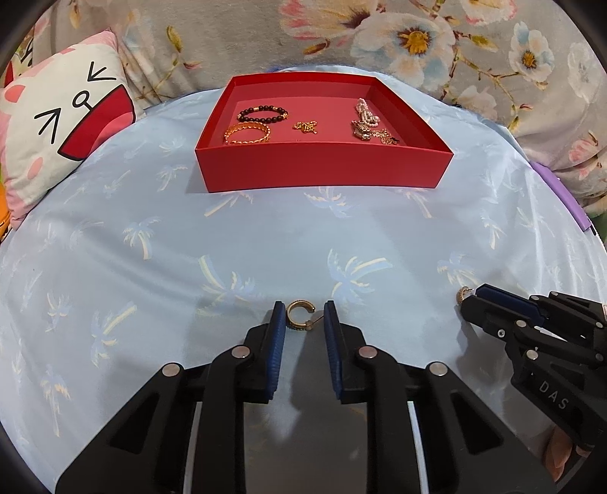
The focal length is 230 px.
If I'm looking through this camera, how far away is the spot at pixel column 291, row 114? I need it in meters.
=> 0.297 meters
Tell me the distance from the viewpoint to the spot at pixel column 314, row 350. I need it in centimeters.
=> 11.6 centimeters
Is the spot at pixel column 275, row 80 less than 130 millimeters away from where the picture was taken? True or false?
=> false
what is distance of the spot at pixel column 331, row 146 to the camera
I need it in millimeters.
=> 174 millimeters
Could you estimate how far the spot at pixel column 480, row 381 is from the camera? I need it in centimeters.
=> 9.7 centimeters
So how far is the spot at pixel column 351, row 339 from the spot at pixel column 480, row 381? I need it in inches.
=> 4.1 inches
